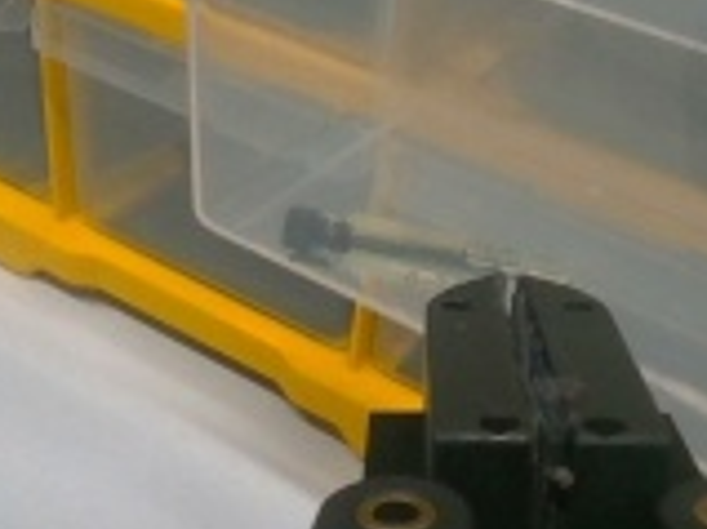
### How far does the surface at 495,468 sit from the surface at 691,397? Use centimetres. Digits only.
6

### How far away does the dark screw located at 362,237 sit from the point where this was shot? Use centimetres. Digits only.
16

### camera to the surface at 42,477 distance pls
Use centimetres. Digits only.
28

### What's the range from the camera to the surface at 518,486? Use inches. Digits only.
3

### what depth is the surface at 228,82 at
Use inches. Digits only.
6

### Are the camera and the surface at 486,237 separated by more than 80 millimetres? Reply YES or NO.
YES

